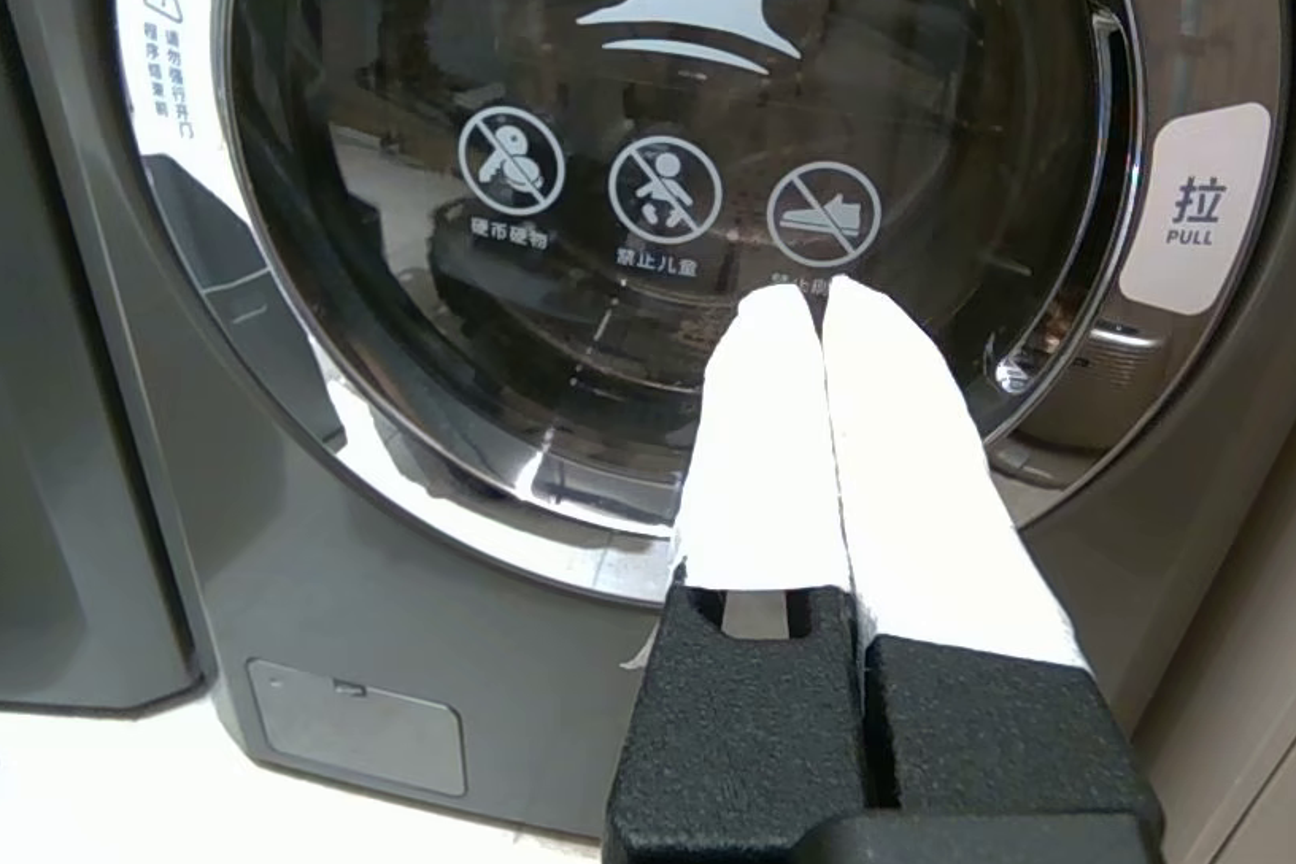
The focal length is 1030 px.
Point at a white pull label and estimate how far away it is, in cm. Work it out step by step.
Location: (1212, 145)
Edge pixels: (1172, 312), (1222, 110)
Span in the image = sqrt((1222 - 1172)^2 + (312 - 110)^2) = 208 px
Physical span ≈ 9.4 cm
Distance from the camera = focal length * physical span / span in the image = 1030 * 9.4 / 208 = 46.5 cm
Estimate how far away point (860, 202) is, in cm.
48.5
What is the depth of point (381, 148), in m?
0.494
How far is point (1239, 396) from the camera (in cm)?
51.5
